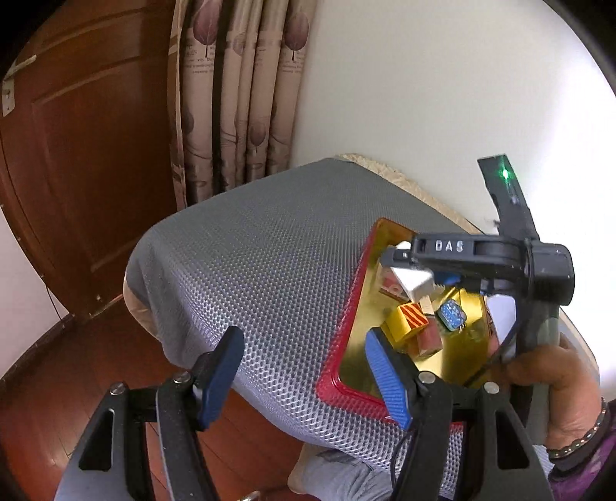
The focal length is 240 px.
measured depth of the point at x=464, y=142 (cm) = 42.3
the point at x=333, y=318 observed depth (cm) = 25.0
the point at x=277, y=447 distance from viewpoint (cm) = 55.1
